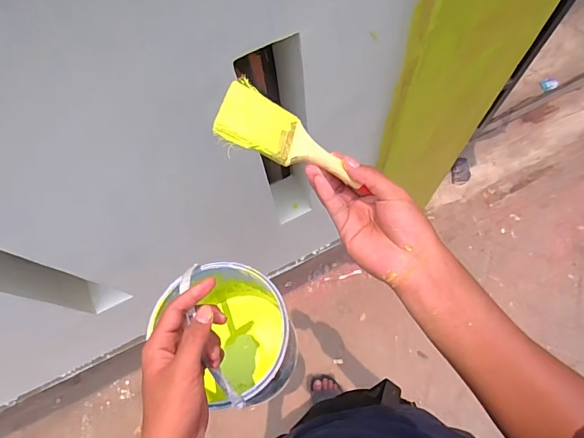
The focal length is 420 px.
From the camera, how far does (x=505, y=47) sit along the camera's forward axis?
67.1 cm

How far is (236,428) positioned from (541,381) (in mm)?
1252

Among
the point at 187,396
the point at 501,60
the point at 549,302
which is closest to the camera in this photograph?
the point at 187,396

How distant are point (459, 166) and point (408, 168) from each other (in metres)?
0.696

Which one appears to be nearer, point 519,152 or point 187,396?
point 187,396

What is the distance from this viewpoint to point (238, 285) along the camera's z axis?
659 millimetres

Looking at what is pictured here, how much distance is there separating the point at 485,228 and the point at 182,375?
54.54 inches

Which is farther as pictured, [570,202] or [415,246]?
[570,202]

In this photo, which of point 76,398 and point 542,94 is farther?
point 542,94

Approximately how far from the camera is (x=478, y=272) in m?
1.509

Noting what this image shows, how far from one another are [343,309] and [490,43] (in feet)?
3.412

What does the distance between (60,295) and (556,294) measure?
1.485 metres

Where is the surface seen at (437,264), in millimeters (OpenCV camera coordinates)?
(129, 40, 371)

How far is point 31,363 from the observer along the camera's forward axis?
1850mm

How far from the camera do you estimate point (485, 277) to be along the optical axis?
4.906 feet

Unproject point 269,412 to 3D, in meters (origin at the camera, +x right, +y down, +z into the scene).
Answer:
(-0.078, 0.662, 1.435)

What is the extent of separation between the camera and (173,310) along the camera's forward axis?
1.303 ft

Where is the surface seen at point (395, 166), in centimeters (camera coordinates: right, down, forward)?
(22.8, -11.6, 92.2)

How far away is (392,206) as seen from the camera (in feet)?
1.262

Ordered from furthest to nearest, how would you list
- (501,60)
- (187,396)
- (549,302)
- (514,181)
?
(514,181) → (549,302) → (501,60) → (187,396)

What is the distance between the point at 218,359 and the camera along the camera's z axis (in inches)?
16.18

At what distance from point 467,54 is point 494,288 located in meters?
1.074

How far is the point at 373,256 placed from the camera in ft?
1.277
